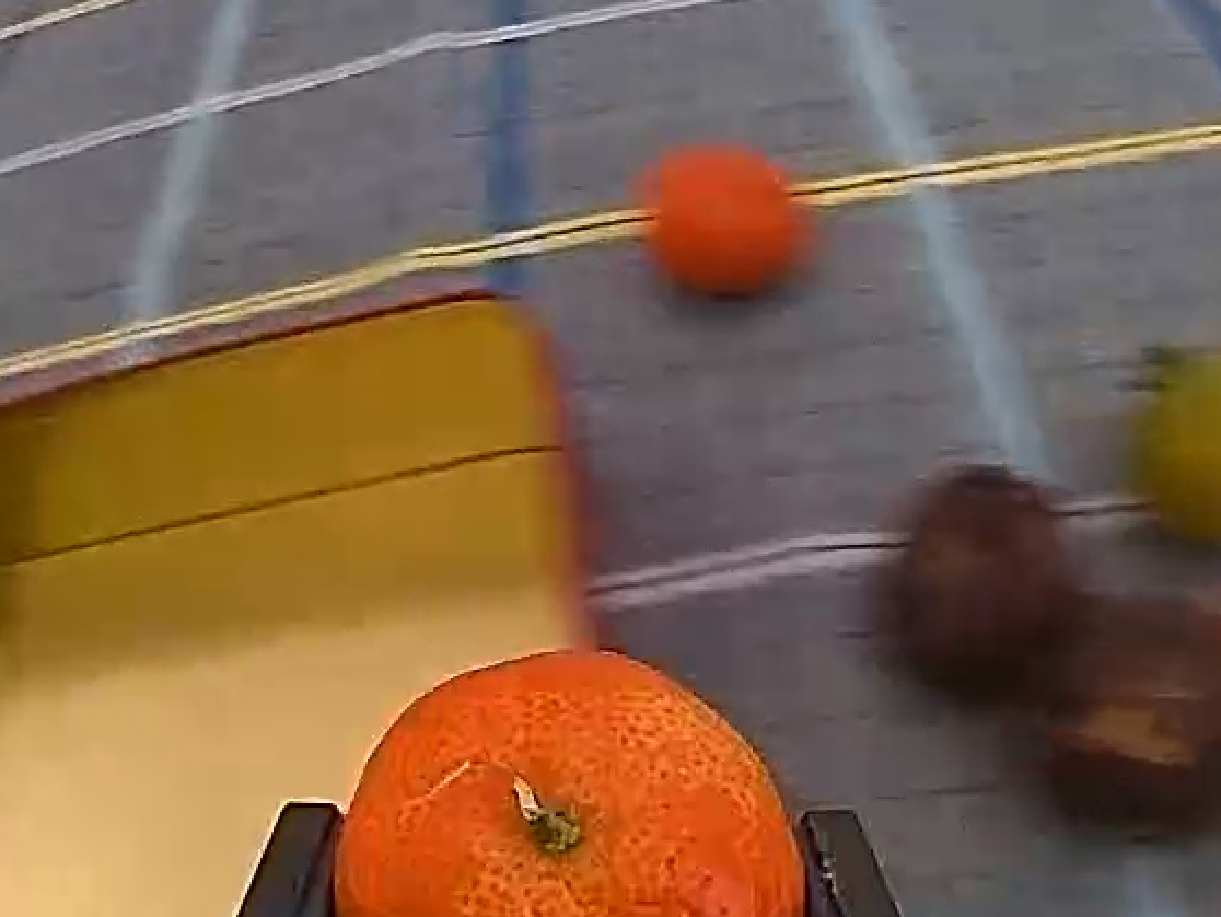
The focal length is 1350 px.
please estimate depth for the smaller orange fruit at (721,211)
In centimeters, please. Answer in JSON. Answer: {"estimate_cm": 28.4}
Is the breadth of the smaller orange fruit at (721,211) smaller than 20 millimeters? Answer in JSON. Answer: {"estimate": false}
